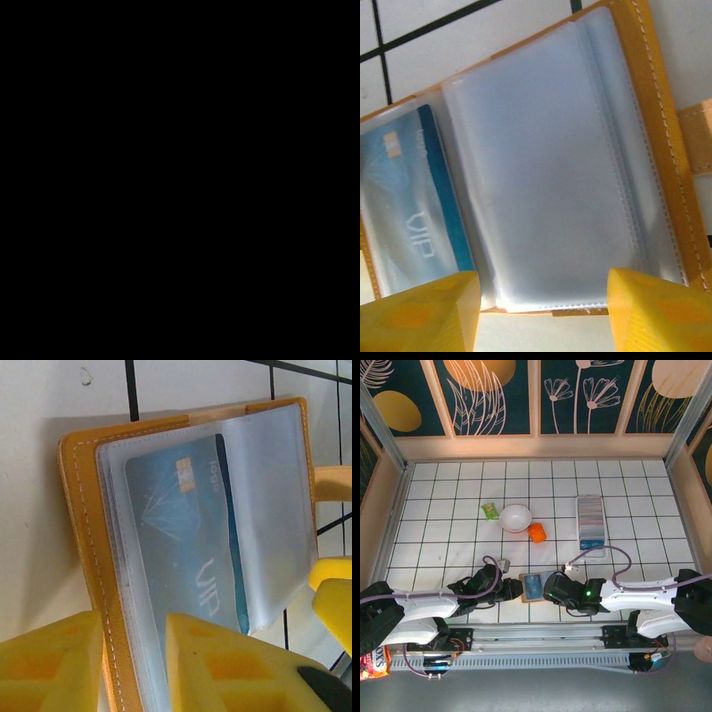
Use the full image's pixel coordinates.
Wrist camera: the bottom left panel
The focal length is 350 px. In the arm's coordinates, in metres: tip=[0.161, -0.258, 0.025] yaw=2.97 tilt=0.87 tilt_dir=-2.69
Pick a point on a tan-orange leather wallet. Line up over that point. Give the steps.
Tan-orange leather wallet: pixel (84, 543)
Where the gripper would land: (112, 622)
Error right in the image ≈ -0.009 m
Error up in the image ≈ 0.023 m
Image right, in the arm's axes = (cos(yaw), sin(yaw)) = (cos(2.97), sin(2.97)) = (-0.985, 0.171)
Image up, in the arm's axes = (-sin(yaw), cos(yaw)) = (-0.171, -0.985)
Move = error right × image right + error up × image up = -0.009 × (-0.985, 0.171) + 0.023 × (-0.171, -0.985) = (0.005, -0.024) m
New position = tip + move = (0.161, -0.258) + (0.005, -0.024) = (0.166, -0.282) m
Length of the move = √(0.005² + (-0.024)²) = 0.025 m
Lined up to begin with (within 0.02 m)? 0.025 ≥ 0.02, so no
